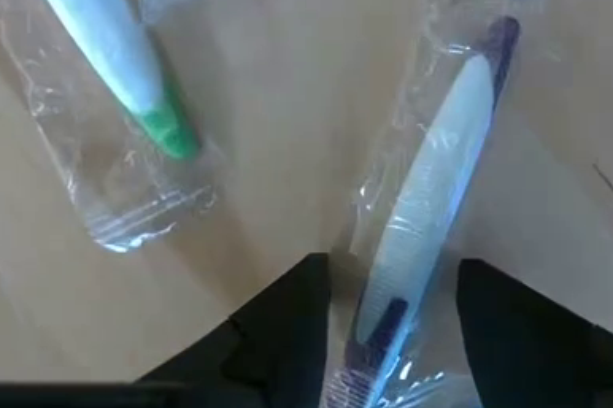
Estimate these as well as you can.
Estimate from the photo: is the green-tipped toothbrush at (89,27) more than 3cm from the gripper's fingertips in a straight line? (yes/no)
yes

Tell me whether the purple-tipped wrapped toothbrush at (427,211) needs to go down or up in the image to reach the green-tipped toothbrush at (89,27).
up

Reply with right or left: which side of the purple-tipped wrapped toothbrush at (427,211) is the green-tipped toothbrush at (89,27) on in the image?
left

